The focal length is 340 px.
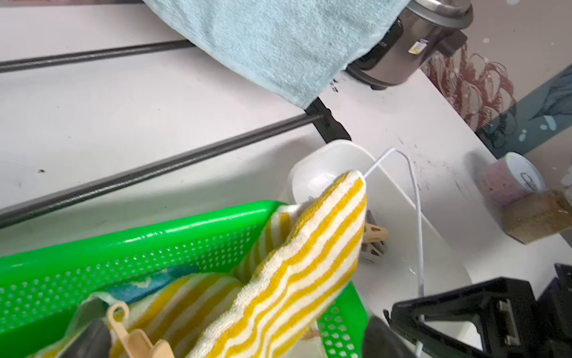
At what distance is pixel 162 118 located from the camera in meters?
0.443

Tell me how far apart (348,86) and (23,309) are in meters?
0.589

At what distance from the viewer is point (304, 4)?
393 mm

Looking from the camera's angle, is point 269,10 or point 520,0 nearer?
point 269,10

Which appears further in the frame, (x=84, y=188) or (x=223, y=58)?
(x=223, y=58)

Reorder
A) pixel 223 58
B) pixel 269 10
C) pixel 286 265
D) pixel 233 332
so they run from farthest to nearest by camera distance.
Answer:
pixel 223 58 → pixel 269 10 → pixel 286 265 → pixel 233 332

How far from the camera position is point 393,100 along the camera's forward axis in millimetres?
707

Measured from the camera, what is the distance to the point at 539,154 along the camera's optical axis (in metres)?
0.757

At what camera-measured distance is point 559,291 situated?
0.239 m

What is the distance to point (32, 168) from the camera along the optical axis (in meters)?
0.338

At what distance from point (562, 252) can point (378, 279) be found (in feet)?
1.385

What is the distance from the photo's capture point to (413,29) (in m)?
0.565

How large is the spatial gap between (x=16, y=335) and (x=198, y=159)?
0.249 metres

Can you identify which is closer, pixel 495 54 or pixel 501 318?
pixel 501 318

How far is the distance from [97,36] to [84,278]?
1.166 feet

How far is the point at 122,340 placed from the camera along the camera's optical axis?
185mm

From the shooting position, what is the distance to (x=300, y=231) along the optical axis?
304 millimetres

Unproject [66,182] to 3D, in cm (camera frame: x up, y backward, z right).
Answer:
(-0.4, -34.8, -24.5)

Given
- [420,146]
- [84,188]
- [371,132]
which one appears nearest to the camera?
[84,188]

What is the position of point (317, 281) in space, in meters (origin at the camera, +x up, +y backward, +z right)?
(-0.080, -0.309, 0.024)

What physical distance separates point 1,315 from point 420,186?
584 mm

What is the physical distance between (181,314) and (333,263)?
0.448ft

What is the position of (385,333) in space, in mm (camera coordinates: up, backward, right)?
(-35, -93, 24)
